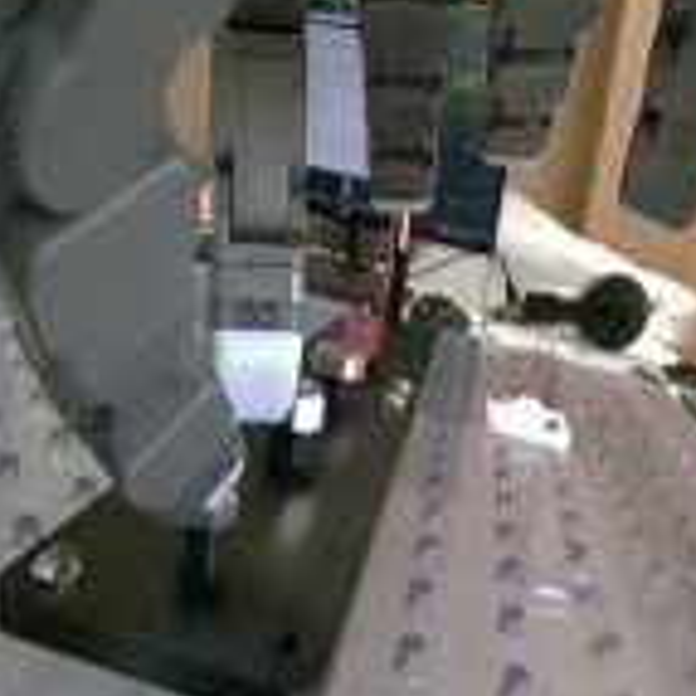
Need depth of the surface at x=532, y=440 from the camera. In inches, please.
about 12.2 in

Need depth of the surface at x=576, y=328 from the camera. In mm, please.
about 1126 mm

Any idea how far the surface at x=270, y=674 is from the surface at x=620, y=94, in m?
about 2.700 m

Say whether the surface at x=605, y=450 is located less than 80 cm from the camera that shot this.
yes

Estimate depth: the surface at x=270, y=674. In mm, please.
about 126 mm

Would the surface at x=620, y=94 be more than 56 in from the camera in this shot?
yes

